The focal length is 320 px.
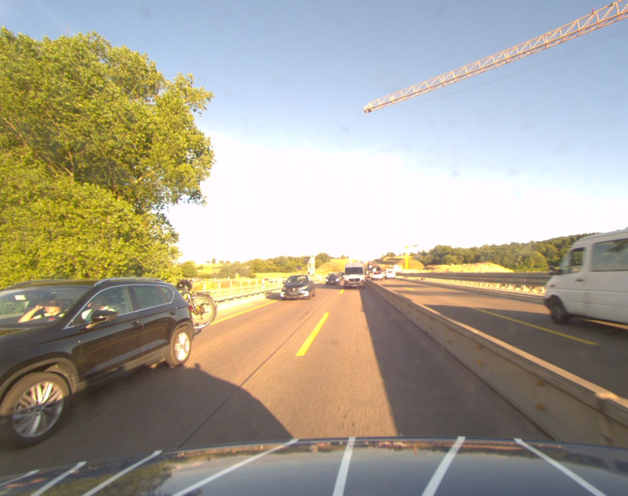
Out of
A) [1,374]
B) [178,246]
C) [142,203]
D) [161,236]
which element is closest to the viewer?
[1,374]

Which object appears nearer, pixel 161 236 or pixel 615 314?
pixel 615 314

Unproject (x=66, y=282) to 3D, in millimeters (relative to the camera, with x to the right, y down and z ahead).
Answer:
(-17860, 2627, 26032)

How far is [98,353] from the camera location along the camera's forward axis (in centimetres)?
413

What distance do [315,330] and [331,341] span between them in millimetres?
1730

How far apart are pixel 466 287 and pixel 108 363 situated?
25.0 m

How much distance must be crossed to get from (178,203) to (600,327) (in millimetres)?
28441

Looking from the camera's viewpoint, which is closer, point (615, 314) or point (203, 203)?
point (615, 314)

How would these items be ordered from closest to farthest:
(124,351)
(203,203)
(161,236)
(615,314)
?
(124,351) → (615,314) → (161,236) → (203,203)

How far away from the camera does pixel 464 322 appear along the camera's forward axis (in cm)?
911

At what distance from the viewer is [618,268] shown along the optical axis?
582 cm

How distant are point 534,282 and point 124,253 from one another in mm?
25151

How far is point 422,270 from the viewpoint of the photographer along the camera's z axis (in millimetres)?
51446

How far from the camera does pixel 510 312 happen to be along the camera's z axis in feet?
34.6

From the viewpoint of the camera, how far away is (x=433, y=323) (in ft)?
22.1

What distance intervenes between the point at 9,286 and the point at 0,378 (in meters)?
28.7

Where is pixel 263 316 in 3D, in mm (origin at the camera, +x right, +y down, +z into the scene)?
(-1946, 2803, 13188)

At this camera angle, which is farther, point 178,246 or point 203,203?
point 203,203

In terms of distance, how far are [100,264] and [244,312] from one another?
13215 millimetres

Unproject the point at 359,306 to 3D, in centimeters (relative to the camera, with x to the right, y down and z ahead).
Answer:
(220, 275, 1483)

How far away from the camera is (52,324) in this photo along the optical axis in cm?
503

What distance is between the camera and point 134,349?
15.6 feet

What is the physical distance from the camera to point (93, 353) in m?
4.06
